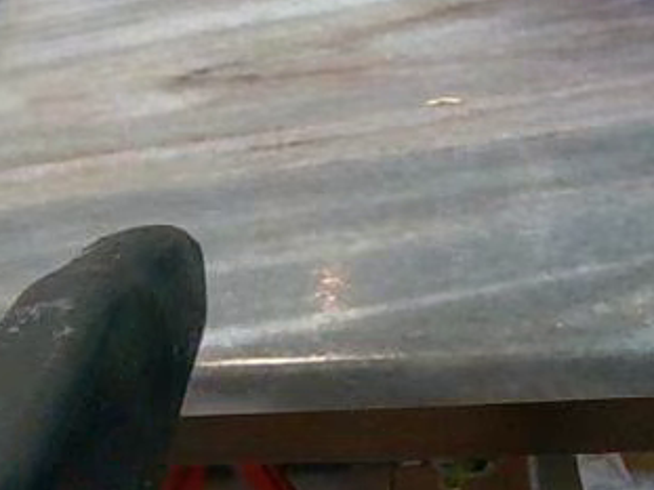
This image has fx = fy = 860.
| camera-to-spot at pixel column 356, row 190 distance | 22.2 centimetres |
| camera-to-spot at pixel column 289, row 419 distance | 19.3 centimetres |
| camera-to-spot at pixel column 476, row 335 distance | 18.1 centimetres |
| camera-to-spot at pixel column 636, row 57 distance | 24.8 centimetres |
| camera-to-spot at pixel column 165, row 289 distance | 9.0 centimetres |
